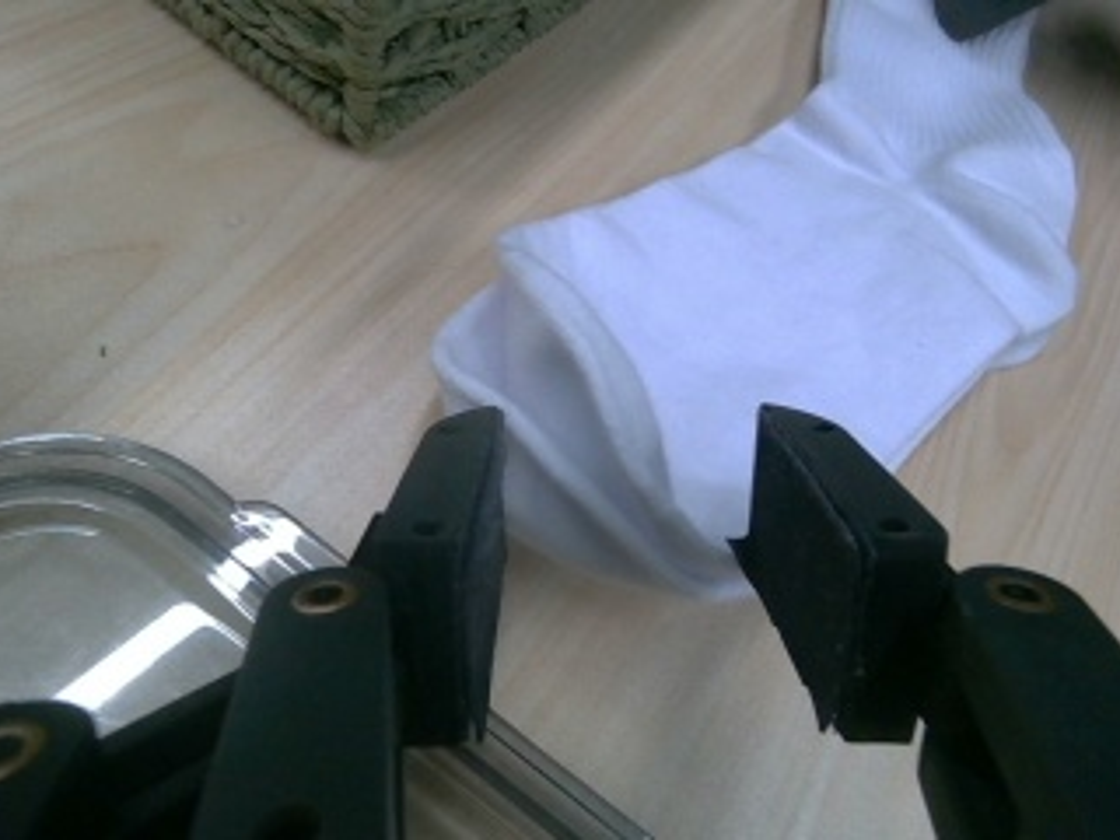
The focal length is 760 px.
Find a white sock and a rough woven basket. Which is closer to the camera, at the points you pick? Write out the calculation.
White sock: pixel (817, 278), depth ~ 18.0 cm
Rough woven basket: pixel (362, 61), depth ~ 14.1 cm
Compare the depths: 14.1 < 18.0
Closer to the camera: rough woven basket
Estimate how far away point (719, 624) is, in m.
0.140
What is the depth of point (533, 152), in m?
0.178
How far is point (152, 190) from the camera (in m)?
0.143
